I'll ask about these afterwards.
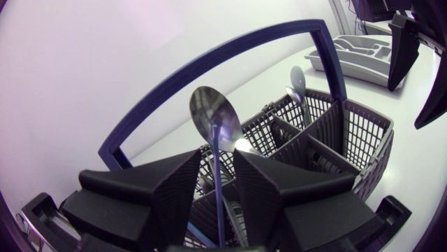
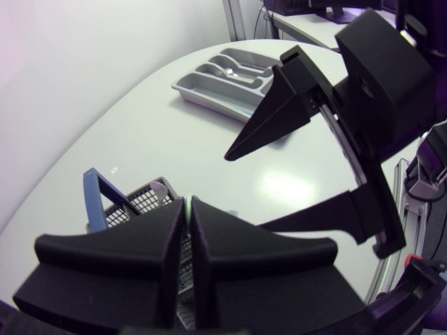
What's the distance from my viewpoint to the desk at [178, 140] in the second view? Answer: 51.0 cm
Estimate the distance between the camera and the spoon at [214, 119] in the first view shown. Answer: 12.3 cm
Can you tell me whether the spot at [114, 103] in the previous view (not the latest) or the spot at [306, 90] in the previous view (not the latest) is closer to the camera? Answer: the spot at [306, 90] in the previous view (not the latest)
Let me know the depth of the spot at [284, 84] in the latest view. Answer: 13.0 cm
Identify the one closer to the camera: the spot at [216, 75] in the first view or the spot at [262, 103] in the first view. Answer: the spot at [262, 103] in the first view
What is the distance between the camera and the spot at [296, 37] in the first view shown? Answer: 74.0 cm
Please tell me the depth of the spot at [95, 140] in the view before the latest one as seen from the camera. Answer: 54.5 cm
